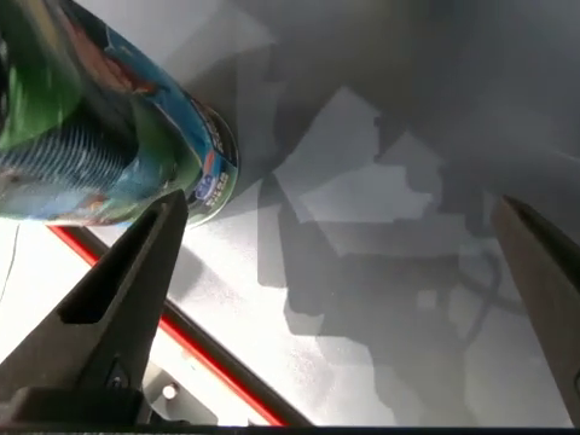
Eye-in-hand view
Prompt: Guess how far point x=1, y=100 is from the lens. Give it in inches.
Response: 3.0

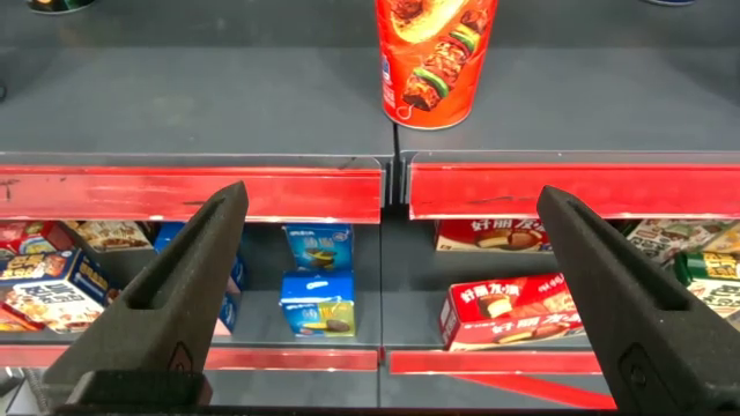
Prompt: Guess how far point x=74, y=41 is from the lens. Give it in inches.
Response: 14.1

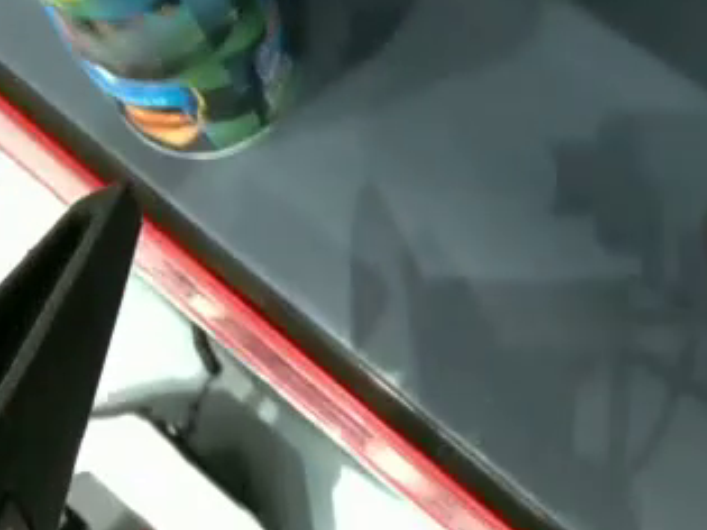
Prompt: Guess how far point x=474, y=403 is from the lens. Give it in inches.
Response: 9.7

